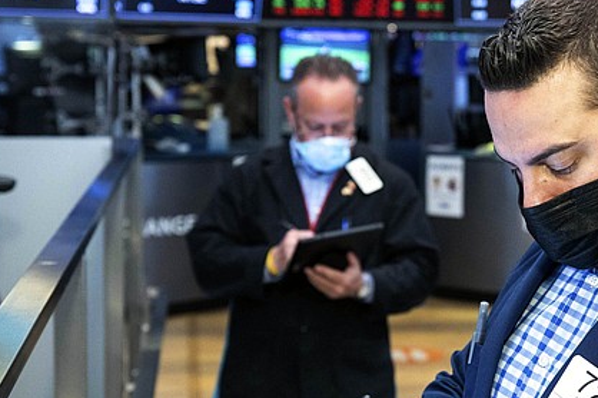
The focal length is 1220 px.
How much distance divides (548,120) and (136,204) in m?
3.45

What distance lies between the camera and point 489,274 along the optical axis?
7.96m

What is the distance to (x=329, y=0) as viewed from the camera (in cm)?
687

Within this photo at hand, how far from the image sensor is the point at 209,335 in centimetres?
719

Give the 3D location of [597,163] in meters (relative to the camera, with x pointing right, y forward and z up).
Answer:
(0.32, 1.29, 0.04)

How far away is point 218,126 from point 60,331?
5872 mm

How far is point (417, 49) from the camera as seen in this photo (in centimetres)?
836

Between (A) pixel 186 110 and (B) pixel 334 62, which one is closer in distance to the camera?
(B) pixel 334 62

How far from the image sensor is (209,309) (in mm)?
7934

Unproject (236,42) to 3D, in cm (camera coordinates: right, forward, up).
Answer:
(-40, 810, 102)

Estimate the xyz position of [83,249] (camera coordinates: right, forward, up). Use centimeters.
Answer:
(-38, 218, -9)

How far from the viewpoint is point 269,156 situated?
3241 mm

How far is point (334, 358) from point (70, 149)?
1.72 meters

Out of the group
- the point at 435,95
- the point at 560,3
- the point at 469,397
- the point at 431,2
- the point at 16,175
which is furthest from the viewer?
the point at 435,95

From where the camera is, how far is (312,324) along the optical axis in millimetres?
3125

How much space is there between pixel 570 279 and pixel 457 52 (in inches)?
278

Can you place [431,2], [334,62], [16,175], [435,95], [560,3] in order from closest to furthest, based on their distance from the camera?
[560,3] < [334,62] < [16,175] < [431,2] < [435,95]

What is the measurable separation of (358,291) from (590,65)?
5.93 feet

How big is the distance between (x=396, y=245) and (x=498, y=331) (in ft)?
5.77

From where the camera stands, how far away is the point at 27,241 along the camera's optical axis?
4.41 meters

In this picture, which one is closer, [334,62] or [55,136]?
[334,62]

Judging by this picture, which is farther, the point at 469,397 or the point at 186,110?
the point at 186,110

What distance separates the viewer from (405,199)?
3.24 meters
